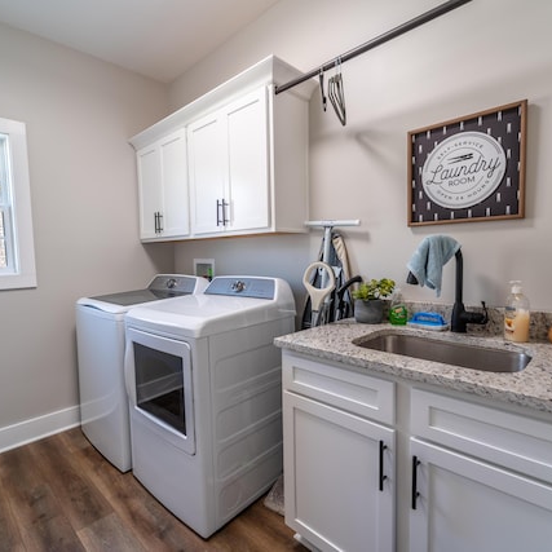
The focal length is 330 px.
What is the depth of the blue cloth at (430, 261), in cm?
134.0
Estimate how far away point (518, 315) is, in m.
1.232
